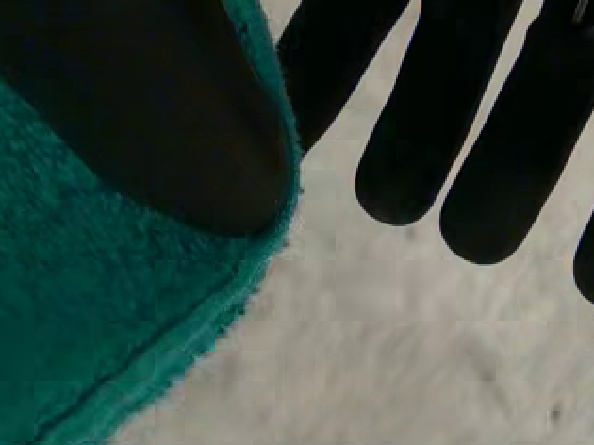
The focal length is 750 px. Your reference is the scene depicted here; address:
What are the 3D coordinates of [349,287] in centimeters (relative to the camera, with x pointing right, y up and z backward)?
(3.8, -4.7, -52.9)

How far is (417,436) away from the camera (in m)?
0.510

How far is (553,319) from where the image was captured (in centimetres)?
52.5

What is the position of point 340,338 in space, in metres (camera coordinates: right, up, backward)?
(0.031, -0.082, -0.522)

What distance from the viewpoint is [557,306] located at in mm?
527

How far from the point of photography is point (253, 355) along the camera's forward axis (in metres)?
0.521

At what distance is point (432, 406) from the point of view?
51.3cm

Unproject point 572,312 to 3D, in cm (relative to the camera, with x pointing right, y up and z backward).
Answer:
(20.3, -6.6, -52.6)

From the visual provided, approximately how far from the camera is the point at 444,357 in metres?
0.520

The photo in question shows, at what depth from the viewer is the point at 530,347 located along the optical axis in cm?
52.1

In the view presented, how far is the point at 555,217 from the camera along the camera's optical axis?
53.8 centimetres

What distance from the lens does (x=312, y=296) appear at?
528 millimetres
